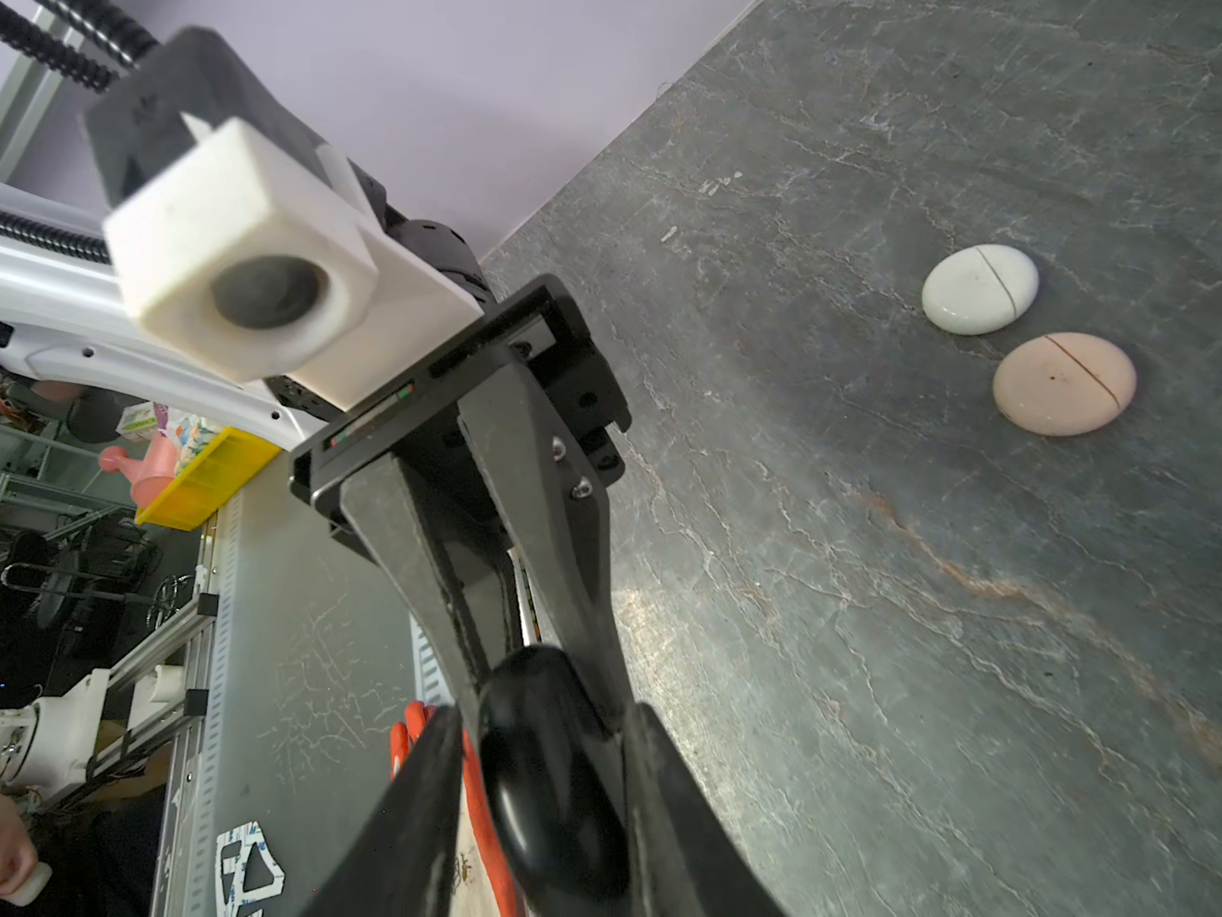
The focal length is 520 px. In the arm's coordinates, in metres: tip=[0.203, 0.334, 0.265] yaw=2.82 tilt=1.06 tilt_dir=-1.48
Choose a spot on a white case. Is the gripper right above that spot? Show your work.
White case: pixel (980, 289)
Where the gripper would land: (533, 735)
Offset right in the image ≈ 0.136 m
Offset up in the image ≈ 0.198 m
Image right, in the arm's axes = (cos(yaw), sin(yaw)) = (cos(2.82), sin(2.82)) = (-0.949, 0.316)
Image up, in the arm's axes = (-sin(yaw), cos(yaw)) = (-0.316, -0.949)
Move = offset right × image right + offset up × image up = 0.136 × (-0.949, 0.316) + 0.198 × (-0.316, -0.949) = (-0.192, -0.145) m
Target = tip + move = (0.203, 0.334) + (-0.192, -0.145) = (0.011, 0.189) m
Distance to move = √((-0.192)² + (-0.145)²) = 0.241 m
Lined up (within 0.02 m)? 0.241 ≥ 0.02, so no
